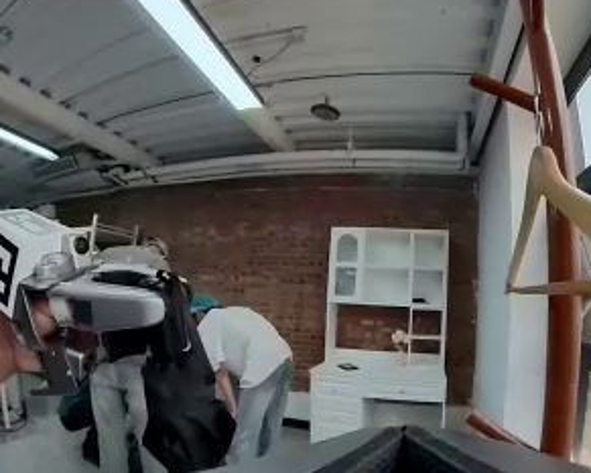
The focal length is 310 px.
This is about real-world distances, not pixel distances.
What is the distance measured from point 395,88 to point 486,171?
0.989m

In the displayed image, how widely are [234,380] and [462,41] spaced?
99.22 inches

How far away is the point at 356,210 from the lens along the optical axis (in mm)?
2904

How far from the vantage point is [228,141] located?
349.6 centimetres

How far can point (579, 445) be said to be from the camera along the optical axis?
0.943m

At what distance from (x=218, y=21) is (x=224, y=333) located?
190.4 cm

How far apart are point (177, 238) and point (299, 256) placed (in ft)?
5.100

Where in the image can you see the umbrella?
(183, 398)

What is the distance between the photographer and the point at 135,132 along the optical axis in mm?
3475

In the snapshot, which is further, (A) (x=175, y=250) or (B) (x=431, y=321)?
(A) (x=175, y=250)

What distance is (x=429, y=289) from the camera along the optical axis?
90.91 inches

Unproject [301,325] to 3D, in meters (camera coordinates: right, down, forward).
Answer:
(0.033, 0.840, 2.900)

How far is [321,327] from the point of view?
9.234 ft

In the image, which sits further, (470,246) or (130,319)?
(470,246)

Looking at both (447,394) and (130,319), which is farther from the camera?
(447,394)

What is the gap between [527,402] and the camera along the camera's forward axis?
116.5cm

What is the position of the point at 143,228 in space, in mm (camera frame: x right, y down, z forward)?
(-1912, -121, 3979)

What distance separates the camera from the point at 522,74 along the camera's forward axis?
1322mm
